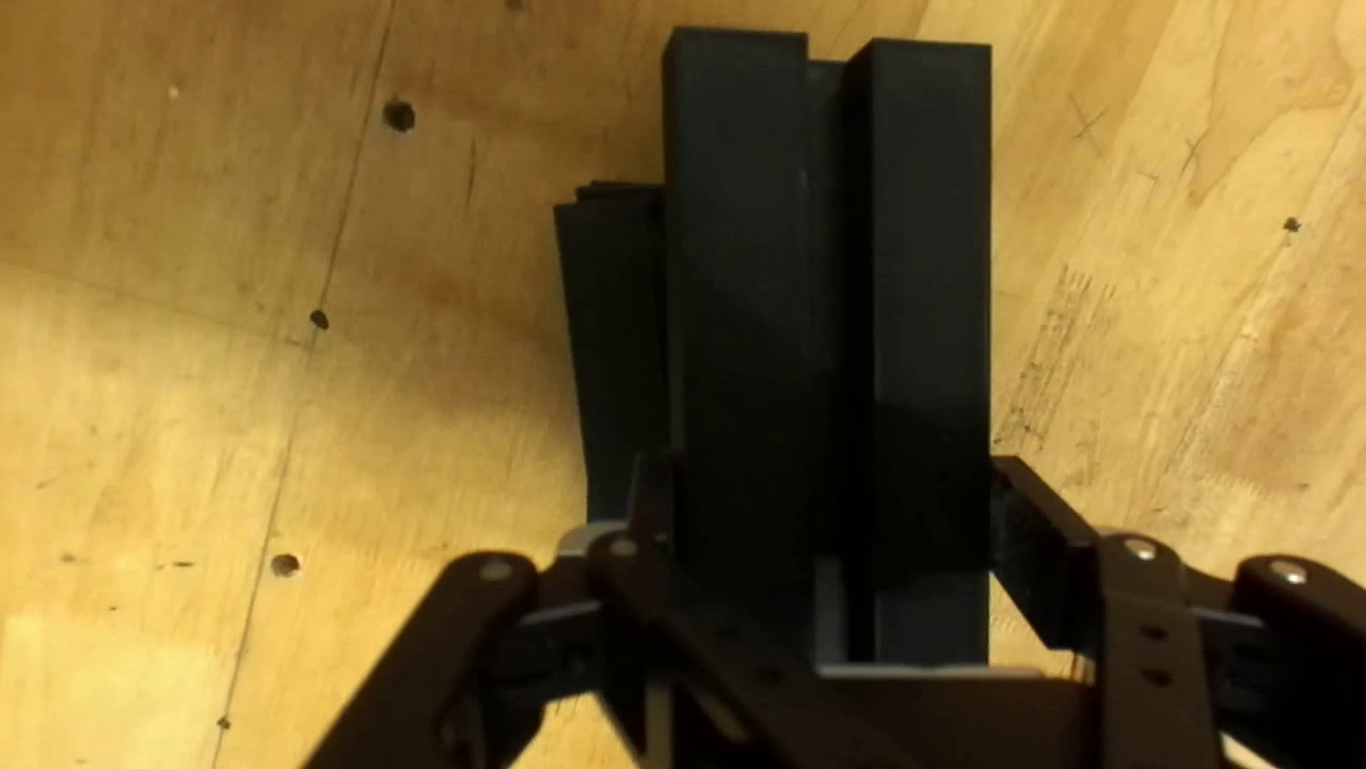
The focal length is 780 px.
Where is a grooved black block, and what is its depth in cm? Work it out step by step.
Position in the image: (918, 83)
Opposite edges: (853, 351), (988, 351)
Span in pixels = 988 − 853 = 135 px
True span ≈ 2.5 cm
Distance from the camera = focal length × true span ÷ span in pixels = 780 × 2.5 ÷ 135 = 14.4 cm
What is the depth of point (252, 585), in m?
0.276
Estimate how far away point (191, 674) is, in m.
0.283
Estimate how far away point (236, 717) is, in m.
0.289
